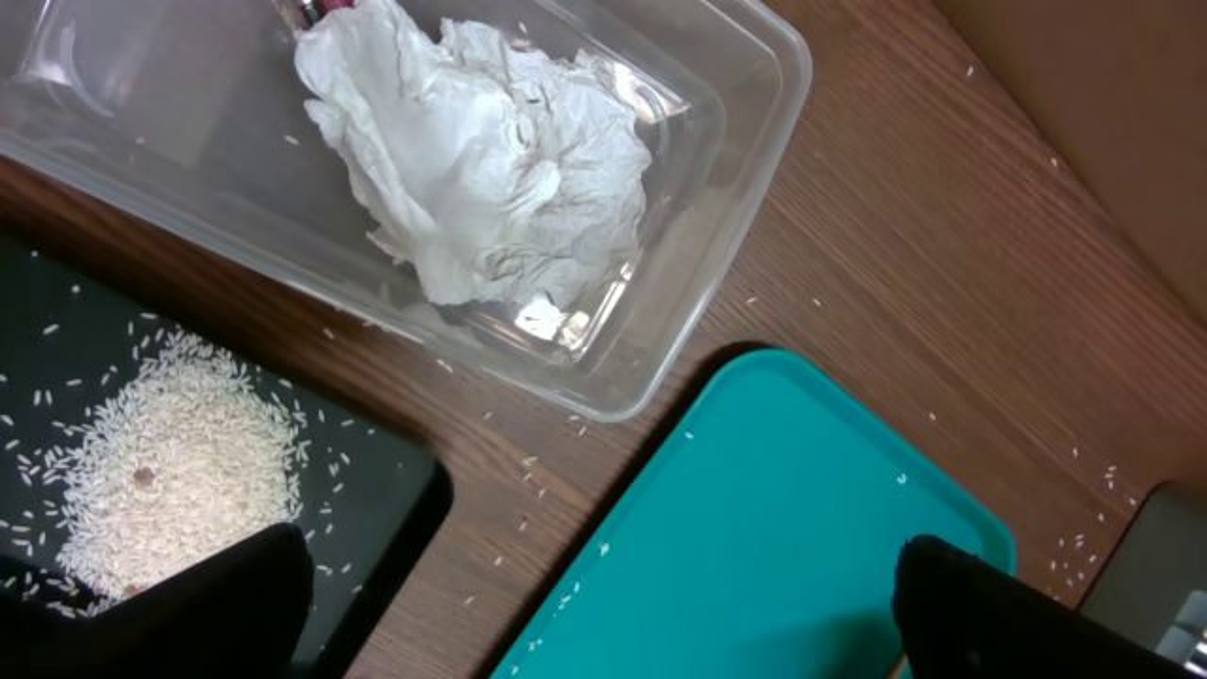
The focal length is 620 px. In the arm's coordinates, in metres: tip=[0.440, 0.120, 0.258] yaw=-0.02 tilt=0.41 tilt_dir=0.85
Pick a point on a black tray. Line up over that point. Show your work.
Black tray: pixel (391, 502)
Going straight down, the gripper lands at: (480, 335)
Gap right in the image ≈ -0.051 m
Gap up in the image ≈ -0.095 m
Image right, in the arm's axes = (cos(yaw), sin(yaw)) = (cos(-0.02), sin(-0.02)) = (1.000, -0.020)
Image up, in the arm's axes = (-sin(yaw), cos(yaw)) = (0.020, 1.000)
Move = gap right × image right + gap up × image up = -0.051 × (1.000, -0.020) + (-0.095) × (0.020, 1.000) = (-0.053, -0.094) m
Target = tip + move = (0.440, 0.120) + (-0.053, -0.094) = (0.387, 0.026) m
Distance to move = √((-0.053)² + (-0.094)²) = 0.108 m
Lined up to begin with (within 0.02 m)? 0.108 ≥ 0.02, so no
